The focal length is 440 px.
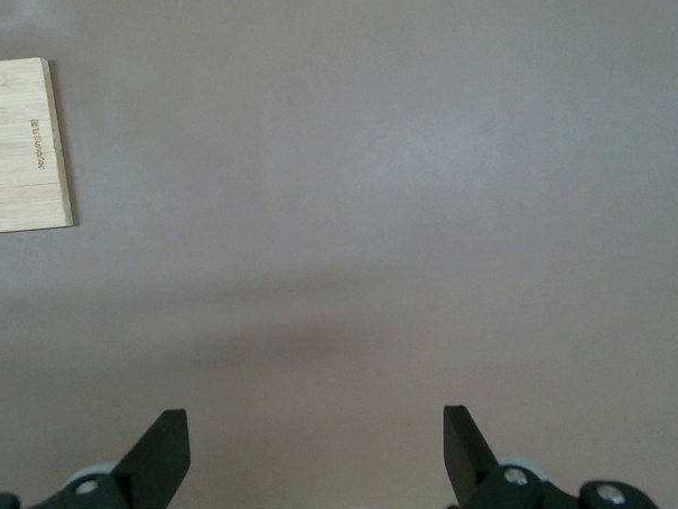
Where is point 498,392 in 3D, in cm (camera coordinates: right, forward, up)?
(23.6, 63.7, -20.6)

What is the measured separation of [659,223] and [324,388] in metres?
0.54

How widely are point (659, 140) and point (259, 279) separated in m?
0.60

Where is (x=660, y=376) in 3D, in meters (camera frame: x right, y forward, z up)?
(0.470, 0.619, -0.178)

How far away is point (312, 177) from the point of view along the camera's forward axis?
24.62 inches

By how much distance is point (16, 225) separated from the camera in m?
0.65

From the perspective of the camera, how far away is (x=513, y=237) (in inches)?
24.17

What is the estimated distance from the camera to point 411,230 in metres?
0.62

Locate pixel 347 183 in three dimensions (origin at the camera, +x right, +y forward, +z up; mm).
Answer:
(13, 623, 102)

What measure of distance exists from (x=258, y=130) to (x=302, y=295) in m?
0.25

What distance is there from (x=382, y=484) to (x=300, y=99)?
59.1 centimetres

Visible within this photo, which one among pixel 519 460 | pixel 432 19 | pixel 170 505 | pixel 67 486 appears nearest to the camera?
pixel 67 486

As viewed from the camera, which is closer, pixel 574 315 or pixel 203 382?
pixel 574 315

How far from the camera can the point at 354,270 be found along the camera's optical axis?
0.63 meters

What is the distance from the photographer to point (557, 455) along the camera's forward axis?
641 millimetres

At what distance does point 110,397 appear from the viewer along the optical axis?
26.80 inches

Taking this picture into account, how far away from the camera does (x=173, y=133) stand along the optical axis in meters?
0.63

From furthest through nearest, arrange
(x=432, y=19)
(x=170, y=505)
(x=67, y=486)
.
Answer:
(x=170, y=505) → (x=432, y=19) → (x=67, y=486)

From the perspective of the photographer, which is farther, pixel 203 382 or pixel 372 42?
pixel 203 382

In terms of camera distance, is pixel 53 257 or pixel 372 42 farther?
pixel 53 257

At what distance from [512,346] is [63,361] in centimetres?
68.9

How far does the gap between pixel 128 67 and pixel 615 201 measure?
0.72 metres

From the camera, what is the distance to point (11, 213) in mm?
644
